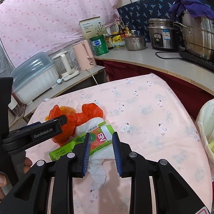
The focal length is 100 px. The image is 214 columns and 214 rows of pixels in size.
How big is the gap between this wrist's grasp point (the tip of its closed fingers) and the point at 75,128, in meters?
0.131

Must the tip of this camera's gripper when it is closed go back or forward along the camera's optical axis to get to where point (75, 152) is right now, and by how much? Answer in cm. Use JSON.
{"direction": "back", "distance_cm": 4.2}

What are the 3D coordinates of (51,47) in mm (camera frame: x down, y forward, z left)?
(-548, 711, 489)

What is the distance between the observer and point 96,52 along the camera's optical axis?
827 mm

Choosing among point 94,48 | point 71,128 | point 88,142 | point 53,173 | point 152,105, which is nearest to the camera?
point 53,173

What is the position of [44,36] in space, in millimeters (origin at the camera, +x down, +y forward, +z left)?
(-634, 610, 534)

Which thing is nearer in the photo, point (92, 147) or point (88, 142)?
point (88, 142)

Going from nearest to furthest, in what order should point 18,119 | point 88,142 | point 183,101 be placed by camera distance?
point 88,142
point 183,101
point 18,119

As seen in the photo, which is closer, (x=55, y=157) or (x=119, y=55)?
(x=55, y=157)

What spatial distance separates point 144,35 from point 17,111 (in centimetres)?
144.3

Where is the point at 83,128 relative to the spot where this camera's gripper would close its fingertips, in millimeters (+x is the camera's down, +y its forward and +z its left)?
(10, 113, 52)

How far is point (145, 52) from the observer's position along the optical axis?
0.623 meters

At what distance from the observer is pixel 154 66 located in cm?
41.7

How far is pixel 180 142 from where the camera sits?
0.178 m

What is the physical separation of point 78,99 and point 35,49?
2.350 ft

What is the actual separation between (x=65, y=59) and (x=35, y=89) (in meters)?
0.322

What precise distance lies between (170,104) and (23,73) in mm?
898

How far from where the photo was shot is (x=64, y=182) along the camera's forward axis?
47 millimetres

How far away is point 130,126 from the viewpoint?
25.8 centimetres

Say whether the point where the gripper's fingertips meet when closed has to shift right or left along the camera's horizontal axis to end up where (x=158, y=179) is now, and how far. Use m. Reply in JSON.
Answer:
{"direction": "right", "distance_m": 0.045}

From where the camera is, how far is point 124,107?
316 mm

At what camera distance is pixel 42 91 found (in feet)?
2.181

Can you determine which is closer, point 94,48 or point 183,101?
point 183,101

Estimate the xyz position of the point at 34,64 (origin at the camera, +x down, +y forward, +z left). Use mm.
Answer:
(-332, 584, 547)

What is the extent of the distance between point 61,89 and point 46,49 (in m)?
0.457

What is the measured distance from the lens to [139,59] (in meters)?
0.524

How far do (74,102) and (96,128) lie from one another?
0.773ft
